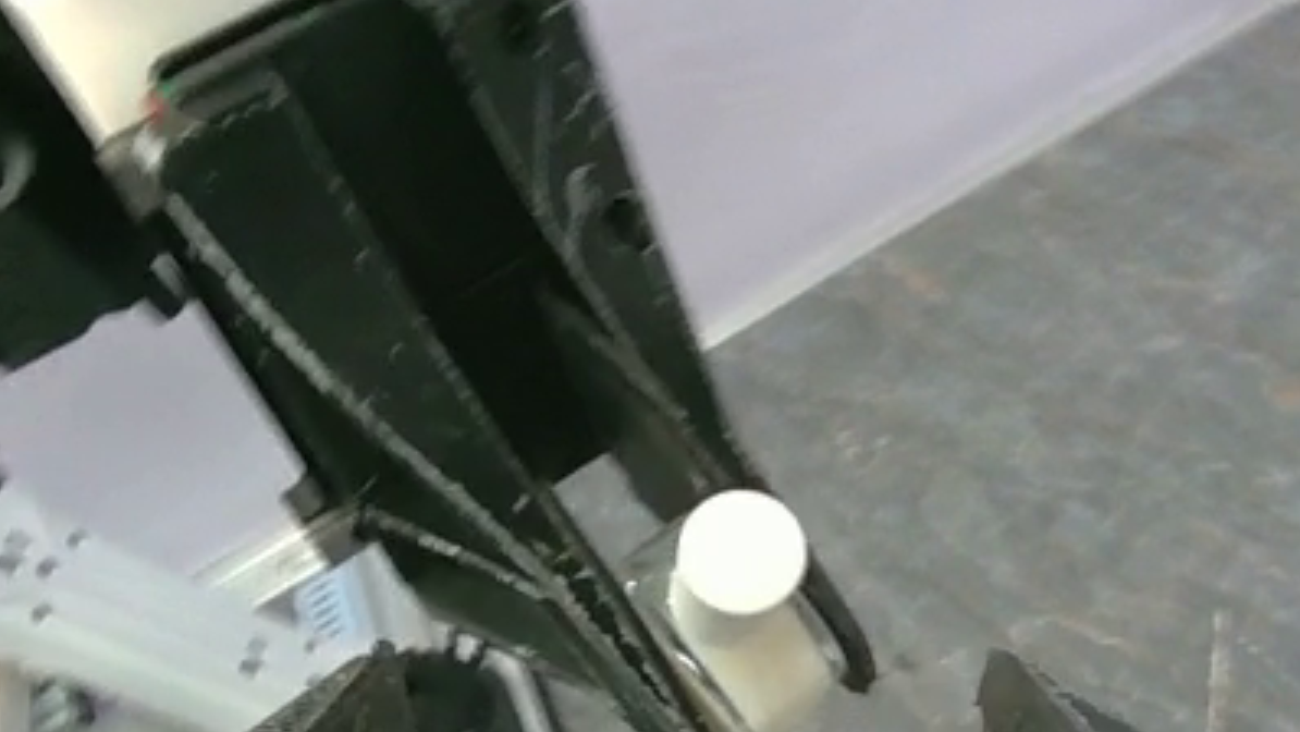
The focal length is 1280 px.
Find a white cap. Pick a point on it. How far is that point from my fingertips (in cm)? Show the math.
Where the fingertips would meet: pixel (696, 684), depth: about 14.9 cm
White cap: pixel (743, 544), depth: about 16.6 cm
Ahead = object depth - fingertip depth = 16.6 - 14.9 = 1.7 cm
Right of the fingertips: about 0.6 cm
Down from the fingertips: about -1.6 cm
Distance = sqrt(ahead^2 + right^2 + down^2) = sqrt(1.7^2 + 0.6^2 + (-1.6)^2) = 2.4 cm
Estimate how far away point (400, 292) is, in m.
0.189
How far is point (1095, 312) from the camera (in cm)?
76.8
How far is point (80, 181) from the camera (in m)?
0.284
